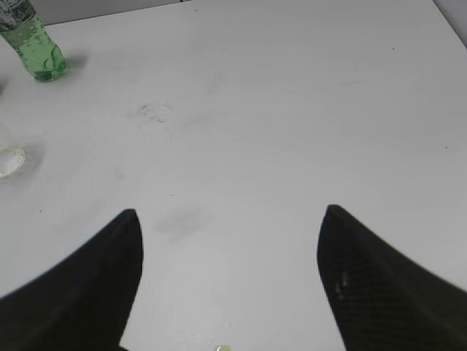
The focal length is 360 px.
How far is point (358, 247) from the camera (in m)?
0.094
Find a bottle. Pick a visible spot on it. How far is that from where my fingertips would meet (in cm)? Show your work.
Where the fingertips would meet: at (231, 237), depth ≈ 12.1 cm
Bottle: at (22, 28), depth ≈ 50.7 cm
Ahead = object depth − fingertip depth = 50.7 − 12.1 = 38.6 cm
Right of the fingertips ≈ -29.8 cm
Down from the fingertips ≈ -21.2 cm
Total distance = √(ahead² + right² + down²) = √(38.6² + (-29.8)² + (-21.2)²) = 53.2 cm
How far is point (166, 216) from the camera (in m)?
0.385
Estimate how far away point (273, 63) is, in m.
0.509
